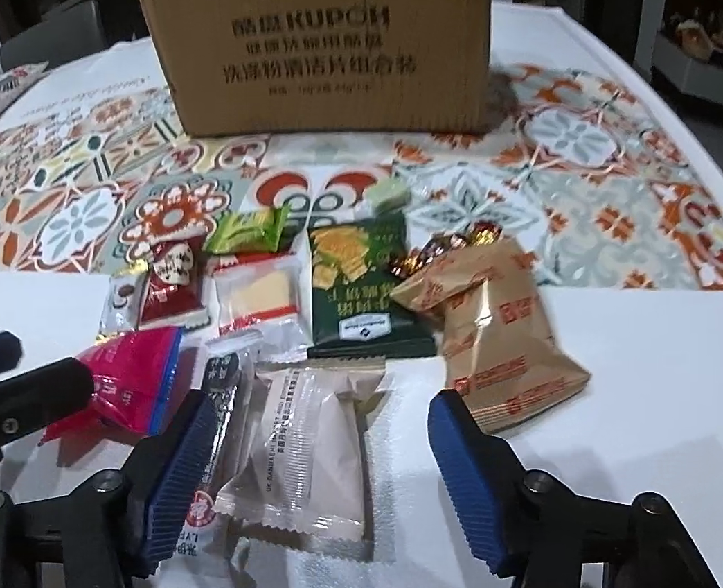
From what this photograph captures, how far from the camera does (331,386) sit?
14.6 centimetres

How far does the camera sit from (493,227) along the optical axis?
0.702 ft

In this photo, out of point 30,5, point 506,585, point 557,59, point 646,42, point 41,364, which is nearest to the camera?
point 506,585

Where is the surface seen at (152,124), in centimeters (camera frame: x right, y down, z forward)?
(-20.0, -16.4, 35.4)

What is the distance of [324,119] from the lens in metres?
0.289

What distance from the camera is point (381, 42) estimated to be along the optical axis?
23.5cm

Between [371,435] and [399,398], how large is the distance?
0.019 metres

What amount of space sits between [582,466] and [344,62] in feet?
0.858

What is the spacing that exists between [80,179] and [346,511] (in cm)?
34.8

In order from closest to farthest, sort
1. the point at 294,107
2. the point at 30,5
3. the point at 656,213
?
the point at 656,213 < the point at 294,107 < the point at 30,5

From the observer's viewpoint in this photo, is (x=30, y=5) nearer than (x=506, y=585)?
No

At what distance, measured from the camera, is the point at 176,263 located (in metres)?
0.201

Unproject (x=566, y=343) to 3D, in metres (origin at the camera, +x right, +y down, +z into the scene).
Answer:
(0.094, 0.023, 0.179)

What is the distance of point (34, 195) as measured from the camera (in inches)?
12.04

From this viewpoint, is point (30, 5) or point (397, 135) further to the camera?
point (30, 5)

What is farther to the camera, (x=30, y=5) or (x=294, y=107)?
(x=30, y=5)

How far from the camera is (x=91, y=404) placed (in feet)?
0.487

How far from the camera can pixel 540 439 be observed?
0.153 meters

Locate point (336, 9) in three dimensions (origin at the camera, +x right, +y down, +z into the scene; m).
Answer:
(-0.011, -0.173, 0.219)

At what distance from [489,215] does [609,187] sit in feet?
0.314

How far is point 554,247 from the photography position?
215 millimetres

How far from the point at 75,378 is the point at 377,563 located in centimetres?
12.3

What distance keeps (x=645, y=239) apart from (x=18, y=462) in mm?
368
